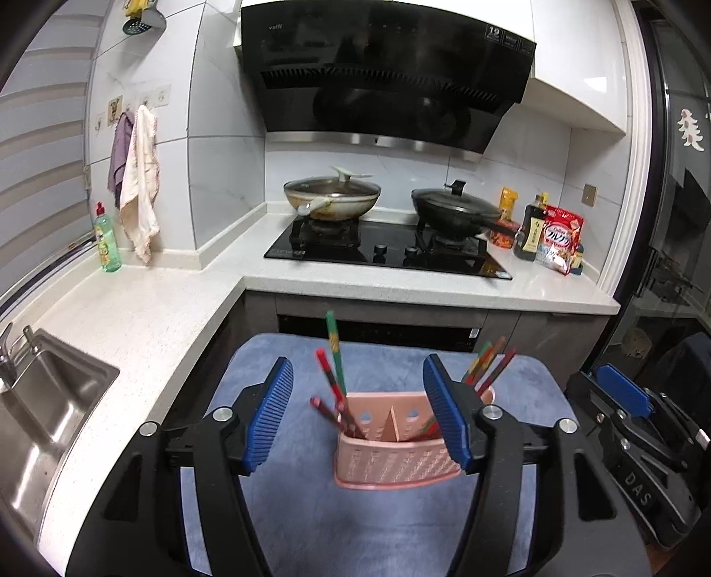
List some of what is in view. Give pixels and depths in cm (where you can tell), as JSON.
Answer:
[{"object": "pink holder", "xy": [393, 453], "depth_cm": 23.9}, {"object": "blue mat", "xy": [311, 524]}]

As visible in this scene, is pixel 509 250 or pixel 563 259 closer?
pixel 563 259

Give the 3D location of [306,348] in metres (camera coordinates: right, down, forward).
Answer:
(-0.101, 0.122, 0.535)

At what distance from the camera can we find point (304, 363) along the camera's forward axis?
1.634 ft

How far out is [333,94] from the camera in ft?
2.578

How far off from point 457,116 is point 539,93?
0.387 metres

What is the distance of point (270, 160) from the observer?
1.051m

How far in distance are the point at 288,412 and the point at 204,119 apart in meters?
0.717

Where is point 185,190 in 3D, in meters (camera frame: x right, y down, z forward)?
(-0.427, -0.244, 0.556)

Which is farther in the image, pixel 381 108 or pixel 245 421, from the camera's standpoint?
pixel 381 108

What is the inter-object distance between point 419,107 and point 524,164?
603 mm

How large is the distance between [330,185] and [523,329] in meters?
0.757

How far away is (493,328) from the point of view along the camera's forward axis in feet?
2.456

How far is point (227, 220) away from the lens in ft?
2.636

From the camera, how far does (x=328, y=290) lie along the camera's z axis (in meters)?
0.674

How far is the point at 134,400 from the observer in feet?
0.951

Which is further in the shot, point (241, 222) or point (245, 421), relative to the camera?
point (241, 222)

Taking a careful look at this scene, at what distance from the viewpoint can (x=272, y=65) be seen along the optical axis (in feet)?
1.969
